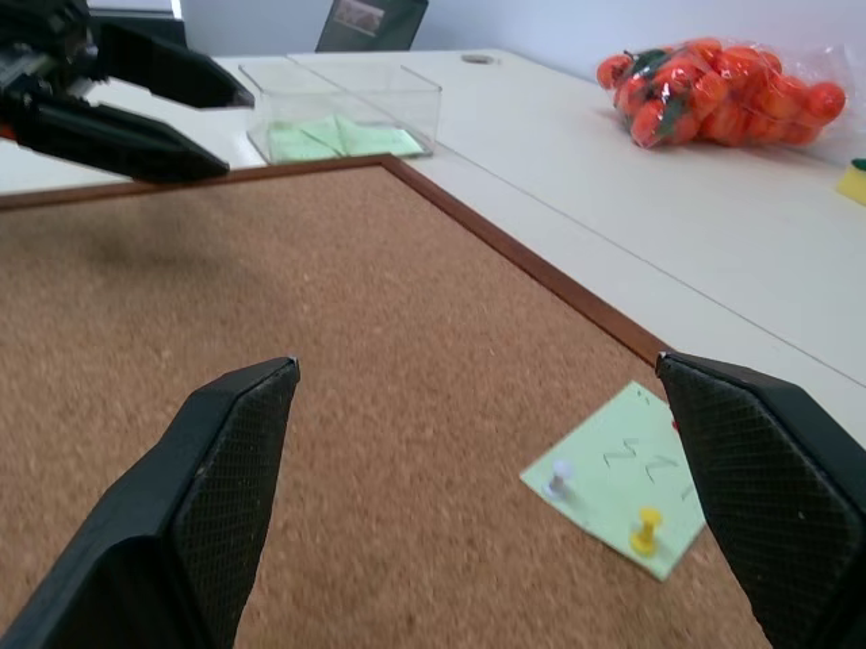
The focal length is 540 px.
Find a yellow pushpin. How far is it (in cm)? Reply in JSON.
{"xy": [651, 517], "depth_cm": 15.8}
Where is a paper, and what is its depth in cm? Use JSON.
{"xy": [624, 453], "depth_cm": 19.1}
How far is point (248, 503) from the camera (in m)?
0.076
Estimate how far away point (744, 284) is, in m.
0.337
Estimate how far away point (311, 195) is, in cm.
33.7
